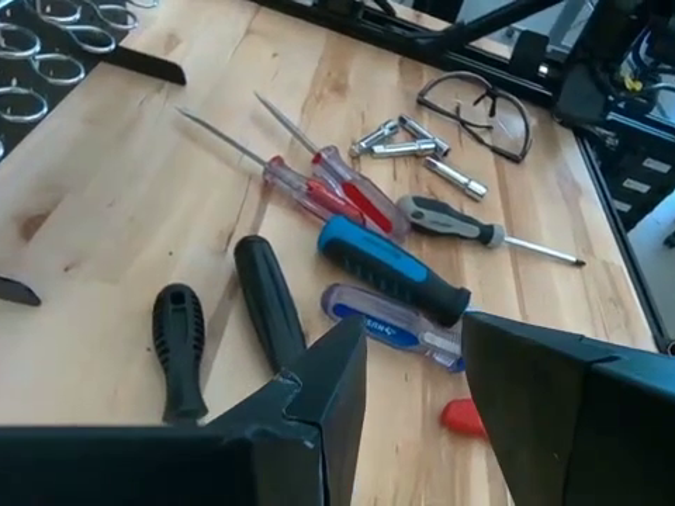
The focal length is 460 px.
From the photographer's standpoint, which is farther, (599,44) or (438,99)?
(438,99)

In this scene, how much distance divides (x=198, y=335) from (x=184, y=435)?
0.247 meters

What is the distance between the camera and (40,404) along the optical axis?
247mm

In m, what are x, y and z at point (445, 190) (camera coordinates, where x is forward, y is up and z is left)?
(0.455, 0.063, -0.110)

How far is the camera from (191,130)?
41.5cm

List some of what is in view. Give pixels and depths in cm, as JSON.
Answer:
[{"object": "blue handle", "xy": [391, 267], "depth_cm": 32.9}]

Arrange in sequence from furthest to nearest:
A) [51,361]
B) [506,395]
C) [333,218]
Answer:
[333,218]
[51,361]
[506,395]

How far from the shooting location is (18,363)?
257 mm

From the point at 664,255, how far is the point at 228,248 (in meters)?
2.191

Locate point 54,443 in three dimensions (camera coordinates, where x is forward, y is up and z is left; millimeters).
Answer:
(36, -15, 22)

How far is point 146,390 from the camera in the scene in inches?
10.39

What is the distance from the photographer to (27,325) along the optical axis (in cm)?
27.1

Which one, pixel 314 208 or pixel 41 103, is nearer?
pixel 41 103

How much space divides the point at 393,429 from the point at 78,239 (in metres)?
0.241

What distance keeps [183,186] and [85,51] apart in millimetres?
108

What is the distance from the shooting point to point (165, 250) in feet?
1.073

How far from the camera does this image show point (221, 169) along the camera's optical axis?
0.392 metres

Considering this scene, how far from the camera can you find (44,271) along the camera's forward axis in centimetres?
29.4
